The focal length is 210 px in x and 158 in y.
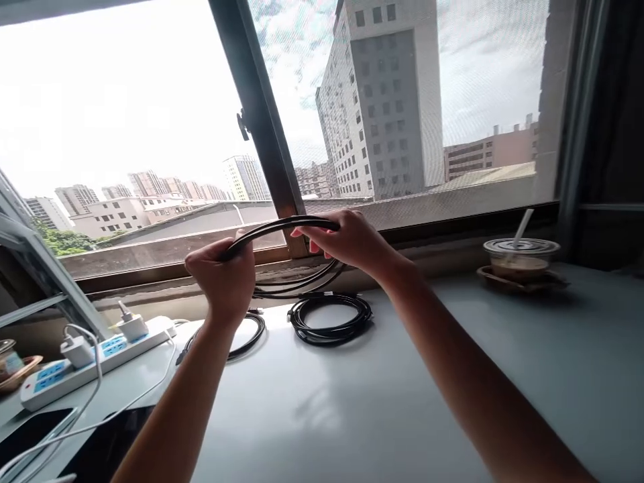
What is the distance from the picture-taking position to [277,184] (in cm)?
47.6

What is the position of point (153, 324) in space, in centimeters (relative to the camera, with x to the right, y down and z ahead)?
(-39.6, 25.8, 45.0)

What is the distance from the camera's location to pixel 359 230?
21.0 centimetres

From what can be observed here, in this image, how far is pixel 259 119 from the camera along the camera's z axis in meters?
0.434

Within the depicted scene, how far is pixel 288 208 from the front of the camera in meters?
0.492

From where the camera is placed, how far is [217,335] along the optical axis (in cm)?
17.5

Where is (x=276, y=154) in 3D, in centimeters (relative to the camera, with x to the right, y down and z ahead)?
(-10.3, -25.6, 46.1)

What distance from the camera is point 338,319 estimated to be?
443 millimetres

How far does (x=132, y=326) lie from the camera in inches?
15.27

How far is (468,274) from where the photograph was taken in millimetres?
507

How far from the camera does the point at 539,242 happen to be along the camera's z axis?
0.437 metres
